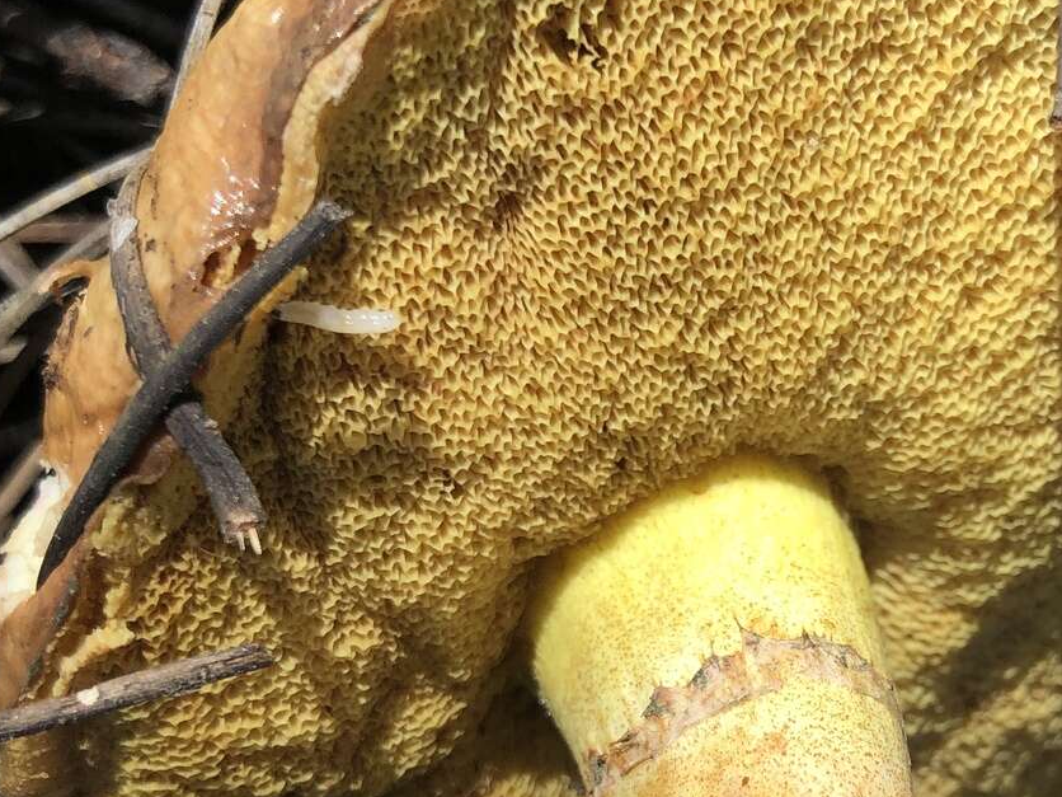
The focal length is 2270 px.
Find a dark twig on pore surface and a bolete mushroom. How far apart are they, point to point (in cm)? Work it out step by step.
Dark twig on pore surface: at (184, 373), depth ~ 12.2 cm
Bolete mushroom: at (695, 454), depth ~ 15.1 cm
Gap in the image plane ~ 2.6 cm
Depth gap = 15.1 - 12.2 = 2.9 cm
Distance = sqrt(gap in the image plane**2 + depth gap**2) = sqrt(2.6**2 + 2.9**2) = 3.9 cm
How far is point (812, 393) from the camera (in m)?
0.149
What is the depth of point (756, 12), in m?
0.125
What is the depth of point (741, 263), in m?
0.137
